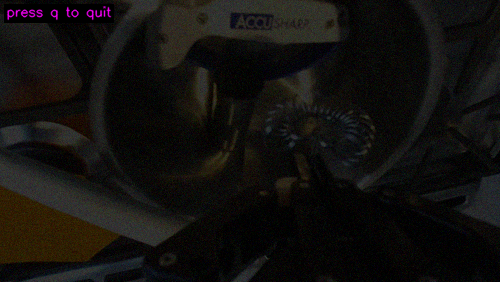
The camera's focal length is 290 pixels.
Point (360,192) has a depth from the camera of 4.9 inches.
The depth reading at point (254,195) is 4.6 inches.
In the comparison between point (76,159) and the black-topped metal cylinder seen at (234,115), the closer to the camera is the black-topped metal cylinder seen at (234,115).
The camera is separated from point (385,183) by 17.7 inches.
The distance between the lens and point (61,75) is 9.5 inches.
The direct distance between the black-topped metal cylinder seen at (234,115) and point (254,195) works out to 4.4 inches.
